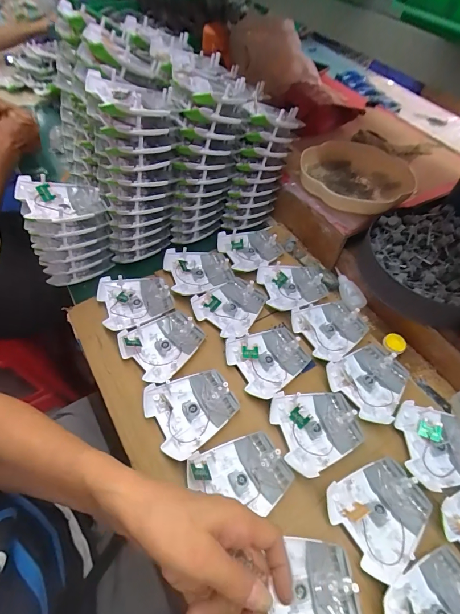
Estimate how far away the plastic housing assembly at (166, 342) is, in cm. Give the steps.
Edge pixels: (123, 359), (200, 328)
Real span: about 12.2 cm
Span in pixels = sqrt((200 - 123)^2 + (359 - 328)^2) = 83 px
Focal length: about 320 px
Distance from the camera = focal length * real span / span in pixels = 320 * 12.2 / 83 = 47.0 cm
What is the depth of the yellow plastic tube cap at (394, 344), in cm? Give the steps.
Edge pixels: (385, 335), (404, 352)
Real span: about 3.9 cm
Span in pixels = sqrt((404 - 385)^2 + (352 - 335)^2) = 25 px
Distance from the camera = focal length * real span / span in pixels = 320 * 3.9 / 25 = 49.9 cm
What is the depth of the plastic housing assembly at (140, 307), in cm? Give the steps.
Edge pixels: (97, 300), (173, 300)
Real span: about 12.2 cm
Span in pixels = 173 - 97 = 76 px
Distance from the camera = focal length * real span / span in pixels = 320 * 12.2 / 76 = 51.4 cm
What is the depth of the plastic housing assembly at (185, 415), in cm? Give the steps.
Edge pixels: (145, 417), (224, 379)
Real span: about 11.5 cm
Span in pixels = sqrt((224 - 145)^2 + (417 - 379)^2) = 88 px
Distance from the camera = focal length * real span / span in pixels = 320 * 11.5 / 88 = 41.8 cm
